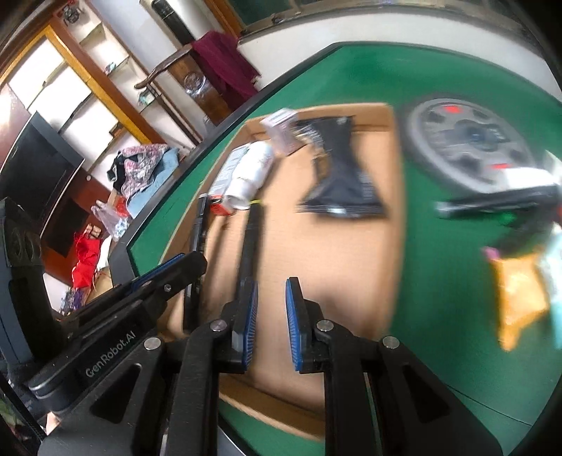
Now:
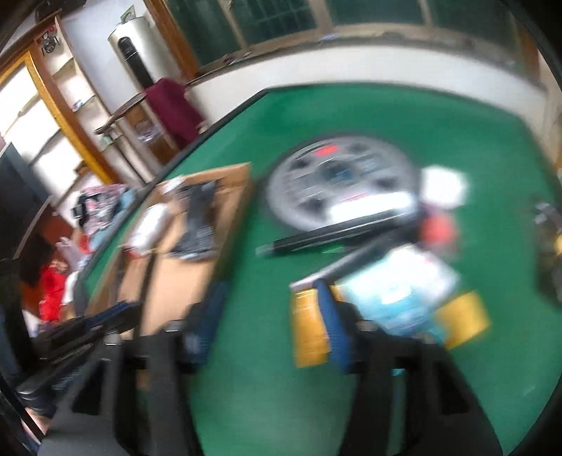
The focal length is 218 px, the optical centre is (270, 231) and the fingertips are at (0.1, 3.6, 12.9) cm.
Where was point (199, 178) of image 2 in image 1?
[319, 112]
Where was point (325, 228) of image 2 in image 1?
[507, 193]
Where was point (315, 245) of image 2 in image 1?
[494, 210]
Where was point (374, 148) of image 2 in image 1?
[493, 118]
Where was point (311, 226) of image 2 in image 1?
[480, 188]
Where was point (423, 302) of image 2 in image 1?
out of view
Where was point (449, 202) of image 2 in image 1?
out of view
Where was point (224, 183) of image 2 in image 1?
[356, 123]
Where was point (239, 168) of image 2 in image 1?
[376, 106]
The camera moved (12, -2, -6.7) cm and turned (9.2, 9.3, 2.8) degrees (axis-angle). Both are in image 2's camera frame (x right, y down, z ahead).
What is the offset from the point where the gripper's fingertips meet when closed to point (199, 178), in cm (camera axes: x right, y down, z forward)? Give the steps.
Same point in image 1: (319, 112)
Lens distortion: too large to triangulate
Estimated depth ≈ 31.8 cm
Right of the camera ≈ -11.0 cm
Down from the camera ≈ -8.2 cm
From the fingertips = (right, down, depth) − fingertips = (-11.0, -8.2, 31.8) − (0.1, 3.6, 12.9) = (-11.1, -11.8, 18.9) cm
Between the fingers? no
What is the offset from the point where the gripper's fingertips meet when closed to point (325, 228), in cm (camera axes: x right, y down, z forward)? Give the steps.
Same point in image 1: (507, 193)
Lens distortion: too large to triangulate
Estimated depth ≈ 19.0 cm
Right of the camera = (x − centre x) × depth / focal length = (325 − 270) × 19.0 / 218 = 4.8 cm
Down from the camera = (y − centre y) × depth / focal length = (228 − 231) × 19.0 / 218 = -0.3 cm
From the fingertips = (right, down, depth) − fingertips = (4.8, -0.3, 19.0) − (0.1, 3.6, 12.9) = (4.7, -3.9, 6.1) cm
Between the fingers? no
